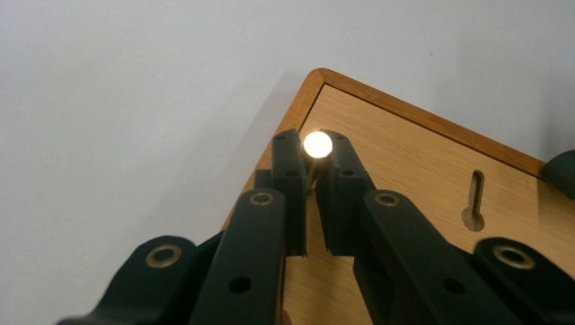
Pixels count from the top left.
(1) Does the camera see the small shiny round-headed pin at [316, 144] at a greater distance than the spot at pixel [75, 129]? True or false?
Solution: false
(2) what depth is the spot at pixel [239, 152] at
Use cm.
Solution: roughly 13.7 centimeters
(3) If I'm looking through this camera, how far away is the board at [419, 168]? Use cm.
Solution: roughly 11.1 centimeters
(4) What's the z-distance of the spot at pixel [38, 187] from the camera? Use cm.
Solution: roughly 11.0 centimeters
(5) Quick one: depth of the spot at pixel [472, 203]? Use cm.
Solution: roughly 11.0 centimeters
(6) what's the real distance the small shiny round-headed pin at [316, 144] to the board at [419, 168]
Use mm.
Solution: roughly 46 millimeters
